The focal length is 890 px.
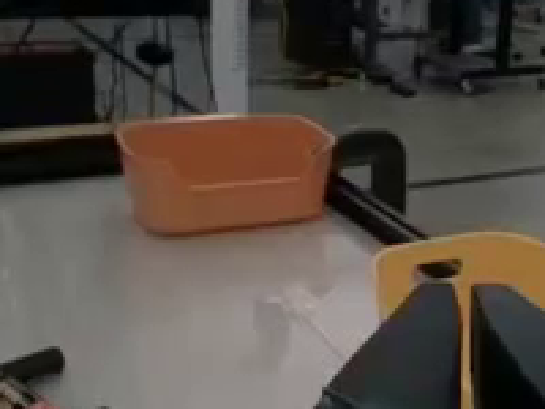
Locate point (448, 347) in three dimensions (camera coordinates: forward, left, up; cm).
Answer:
(8.4, -1.7, -1.4)

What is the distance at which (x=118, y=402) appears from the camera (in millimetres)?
446

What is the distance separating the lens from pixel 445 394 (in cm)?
7.4

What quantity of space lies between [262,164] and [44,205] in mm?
173

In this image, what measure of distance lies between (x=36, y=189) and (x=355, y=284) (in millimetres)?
306

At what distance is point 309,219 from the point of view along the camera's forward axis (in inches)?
26.91

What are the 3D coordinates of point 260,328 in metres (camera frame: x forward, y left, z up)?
(0.519, 0.005, -0.071)

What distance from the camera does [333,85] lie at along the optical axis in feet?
15.86

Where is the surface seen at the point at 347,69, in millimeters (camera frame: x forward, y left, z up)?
(4963, -437, 762)

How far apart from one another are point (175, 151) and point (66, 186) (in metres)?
0.10

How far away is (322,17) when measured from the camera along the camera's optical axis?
4.89 meters

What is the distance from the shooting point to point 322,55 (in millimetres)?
4960

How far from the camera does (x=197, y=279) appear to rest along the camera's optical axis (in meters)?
0.58

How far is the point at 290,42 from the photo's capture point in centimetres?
497.1

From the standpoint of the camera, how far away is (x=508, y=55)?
5136 mm

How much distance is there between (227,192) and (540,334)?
1.843 ft

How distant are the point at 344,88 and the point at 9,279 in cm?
428.8
